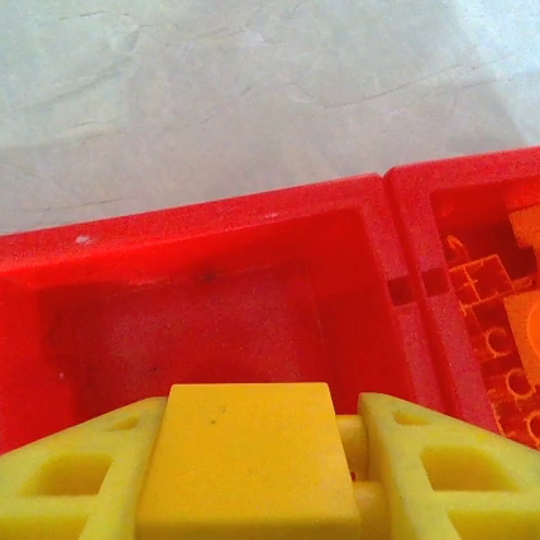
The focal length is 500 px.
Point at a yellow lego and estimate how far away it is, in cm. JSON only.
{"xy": [247, 452], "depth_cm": 7.4}
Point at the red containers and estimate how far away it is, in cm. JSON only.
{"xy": [178, 218], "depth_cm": 13.5}
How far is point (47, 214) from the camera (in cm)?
20.9
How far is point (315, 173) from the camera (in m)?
0.224
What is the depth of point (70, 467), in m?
0.070
